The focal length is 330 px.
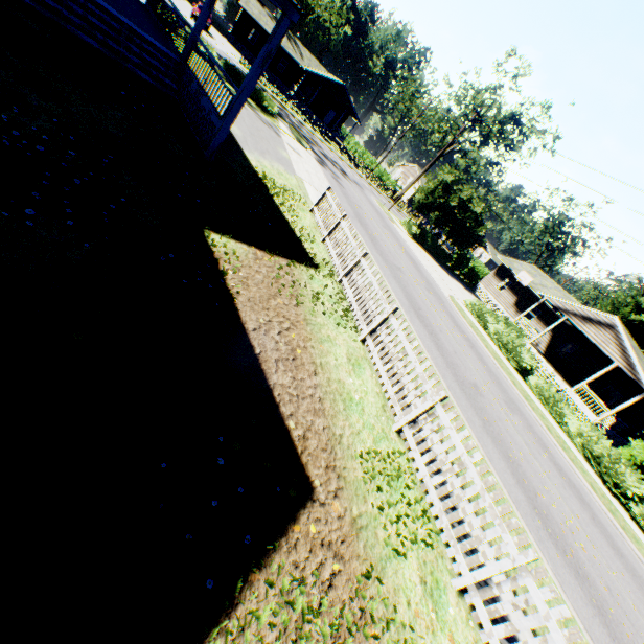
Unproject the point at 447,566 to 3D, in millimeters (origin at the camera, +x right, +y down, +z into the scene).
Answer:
(1902, 3676, 5080)

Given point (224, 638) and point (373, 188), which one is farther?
point (373, 188)

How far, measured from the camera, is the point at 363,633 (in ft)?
11.6

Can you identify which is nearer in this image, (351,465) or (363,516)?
(363,516)

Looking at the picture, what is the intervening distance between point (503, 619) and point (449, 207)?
3298 centimetres

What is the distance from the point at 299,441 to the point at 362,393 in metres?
2.34

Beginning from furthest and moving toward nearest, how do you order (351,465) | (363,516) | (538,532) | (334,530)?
(538,532), (351,465), (363,516), (334,530)

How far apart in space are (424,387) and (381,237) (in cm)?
1611

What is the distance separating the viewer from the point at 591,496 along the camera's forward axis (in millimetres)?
13220

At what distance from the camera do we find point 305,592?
11.3ft

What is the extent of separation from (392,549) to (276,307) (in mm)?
4474

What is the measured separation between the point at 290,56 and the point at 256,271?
56.0 metres

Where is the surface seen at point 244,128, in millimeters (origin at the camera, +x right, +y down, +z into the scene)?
(-3782, -9448, 16175)

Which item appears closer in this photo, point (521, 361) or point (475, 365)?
point (475, 365)

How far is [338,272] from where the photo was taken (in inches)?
414

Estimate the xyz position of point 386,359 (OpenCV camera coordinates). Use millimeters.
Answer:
(1464, 834, 7604)

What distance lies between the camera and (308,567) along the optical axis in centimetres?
364

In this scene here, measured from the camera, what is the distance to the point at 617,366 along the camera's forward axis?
2539cm

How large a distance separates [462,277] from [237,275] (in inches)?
1588

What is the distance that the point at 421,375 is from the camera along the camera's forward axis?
21.9 feet

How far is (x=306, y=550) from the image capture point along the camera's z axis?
3.75 metres

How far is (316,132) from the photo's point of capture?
137ft

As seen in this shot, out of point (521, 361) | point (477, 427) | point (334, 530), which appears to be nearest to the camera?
point (334, 530)
